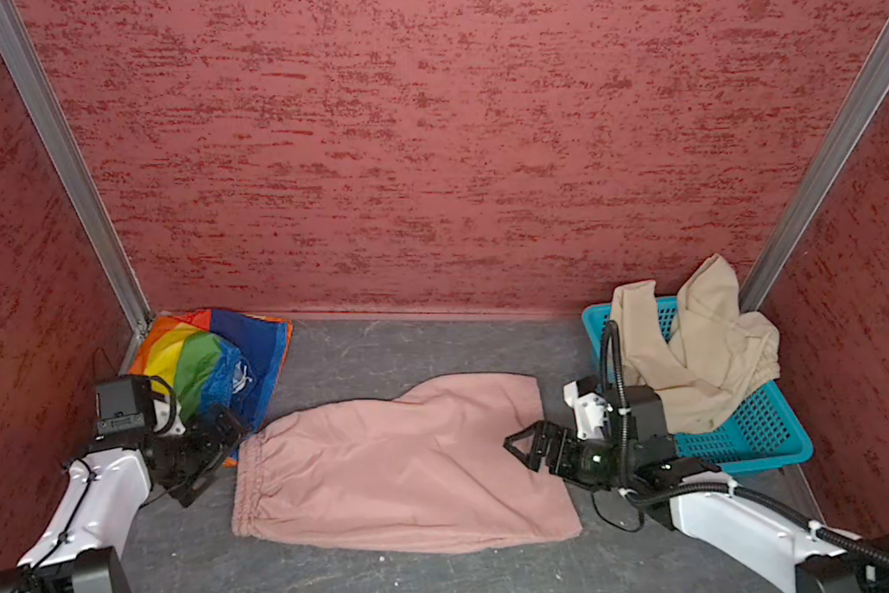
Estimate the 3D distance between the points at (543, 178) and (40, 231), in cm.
79.8
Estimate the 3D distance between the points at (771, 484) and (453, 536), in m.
0.54
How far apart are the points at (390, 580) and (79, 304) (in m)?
0.69
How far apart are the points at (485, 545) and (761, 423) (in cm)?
50.3
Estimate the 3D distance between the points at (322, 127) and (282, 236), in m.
0.22
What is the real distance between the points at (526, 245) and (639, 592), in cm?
61.4
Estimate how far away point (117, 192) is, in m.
1.06
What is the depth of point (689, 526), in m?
0.64
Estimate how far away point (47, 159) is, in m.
0.98
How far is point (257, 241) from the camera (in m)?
1.14
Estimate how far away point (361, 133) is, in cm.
97.4
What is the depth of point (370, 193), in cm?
106.5
